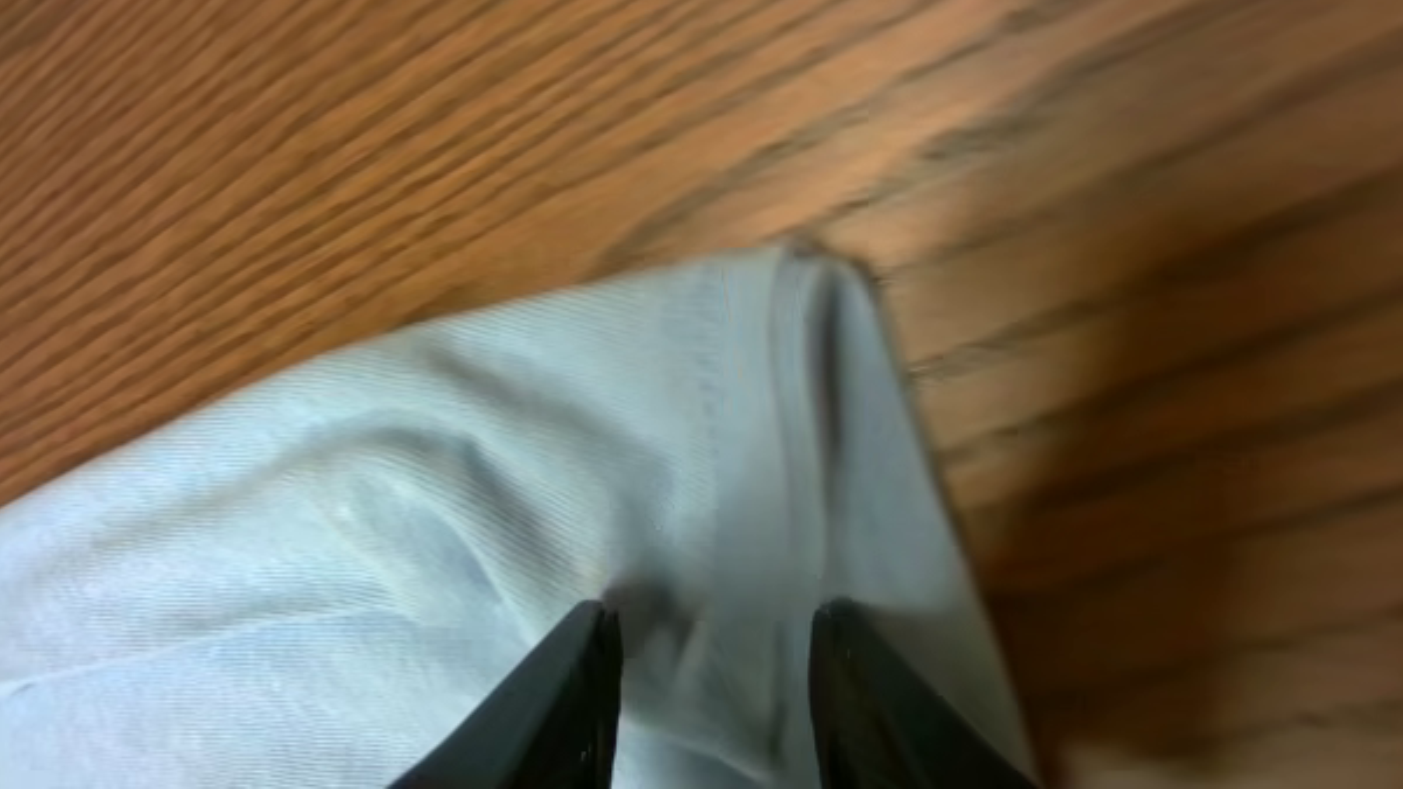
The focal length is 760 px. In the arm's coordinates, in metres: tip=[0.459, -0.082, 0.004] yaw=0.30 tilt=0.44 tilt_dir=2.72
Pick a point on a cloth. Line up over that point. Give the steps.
Cloth: at (264, 594)
Where the gripper would land: (732, 613)
Error right in the picture: about -0.091 m
Error up in the picture: about -0.014 m (measured in the arm's xy plane; from this camera angle, the point appears above the landing spot)
Picture right, in the arm's axes = (cos(yaw), sin(yaw)) = (cos(0.30), sin(0.30)) = (0.955, 0.296)
Picture up, in the arm's axes = (-sin(yaw), cos(yaw)) = (-0.296, 0.955)
Move = error right * picture right + error up * picture up = -0.091 * (0.955, 0.296) + (-0.014) * (-0.296, 0.955) = (-0.083, -0.040) m
Goal = tip + move = (0.459, -0.082) + (-0.083, -0.040) = (0.376, -0.122) m
Length of the move = sqrt((-0.083)^2 + (-0.040)^2) = 0.092 m
Lined up to begin with (within 0.02 m)? 0.092 >= 0.02, so no
